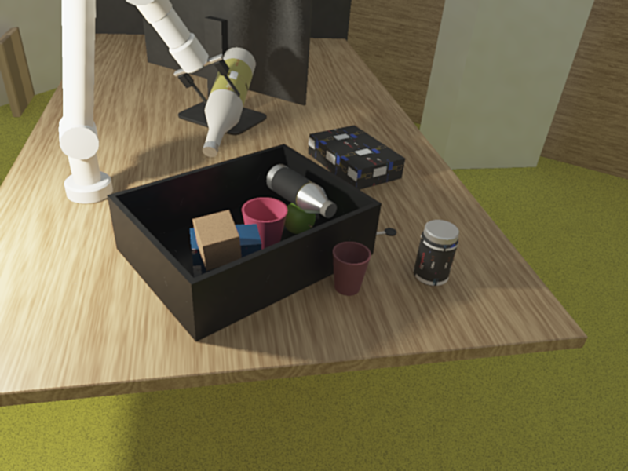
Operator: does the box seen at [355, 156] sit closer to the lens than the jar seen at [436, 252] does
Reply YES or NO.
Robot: NO
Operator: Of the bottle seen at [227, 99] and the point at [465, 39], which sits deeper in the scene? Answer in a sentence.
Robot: As for the bottle seen at [227, 99] and the point at [465, 39], the farther away is the point at [465, 39].
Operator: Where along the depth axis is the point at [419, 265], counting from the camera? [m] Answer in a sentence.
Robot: The camera sees the point at [419, 265] at a depth of 0.981 metres.
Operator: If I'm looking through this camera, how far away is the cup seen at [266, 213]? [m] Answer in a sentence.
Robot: Along the camera's viewing axis, the cup seen at [266, 213] is 1.065 metres out.
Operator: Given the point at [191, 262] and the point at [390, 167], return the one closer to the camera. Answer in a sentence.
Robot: Looking at the point at [191, 262] and the point at [390, 167], what sits nearer the lens is the point at [191, 262].
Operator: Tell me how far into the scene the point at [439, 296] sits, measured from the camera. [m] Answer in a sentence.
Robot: In camera coordinates, the point at [439, 296] has a depth of 0.970 metres.
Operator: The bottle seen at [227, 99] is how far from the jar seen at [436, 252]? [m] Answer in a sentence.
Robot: The bottle seen at [227, 99] lies at a distance from the jar seen at [436, 252] of about 0.546 metres.
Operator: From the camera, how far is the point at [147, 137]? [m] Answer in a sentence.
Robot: In this image, the depth of the point at [147, 137] is roughly 1.416 metres.
